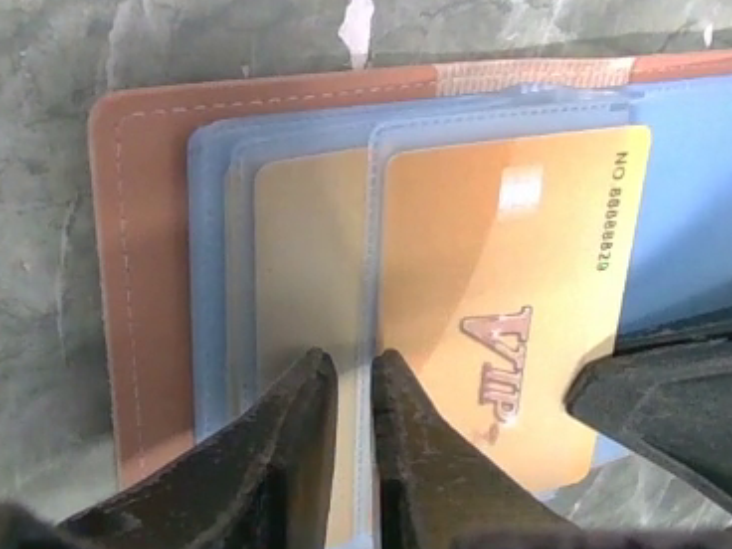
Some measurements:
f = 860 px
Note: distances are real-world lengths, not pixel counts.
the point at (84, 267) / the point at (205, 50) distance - 3.8 centimeters
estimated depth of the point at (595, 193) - 16.1 centimeters
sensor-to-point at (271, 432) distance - 10.2 centimeters
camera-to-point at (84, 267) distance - 13.4 centimeters
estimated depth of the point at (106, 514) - 7.9 centimeters
